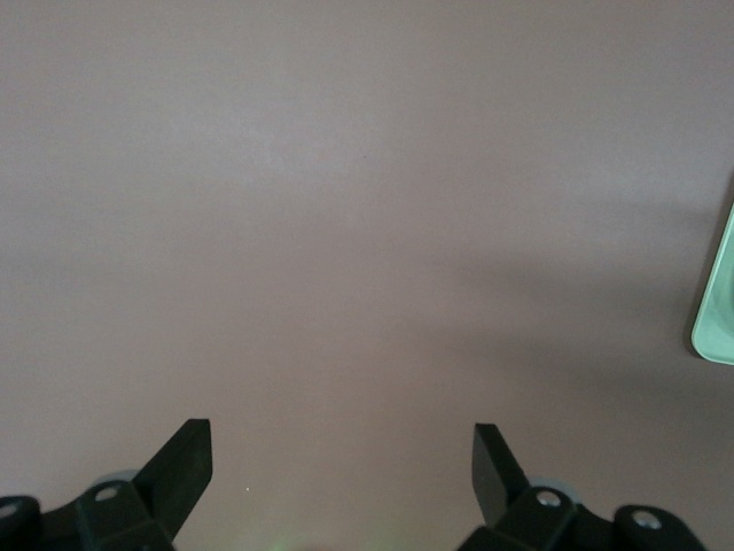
What depth would a depth sensor at the camera report for the point at (139, 255)?
=> About 0.610 metres from the camera.
Estimate depth: the point at (340, 57).
=> About 0.549 metres from the camera.
How much distance separates the camera from the point at (540, 258)?
=> Approximately 0.576 metres.
I'd like the distance from the camera to the point at (71, 297).
=> It's 0.626 metres away.
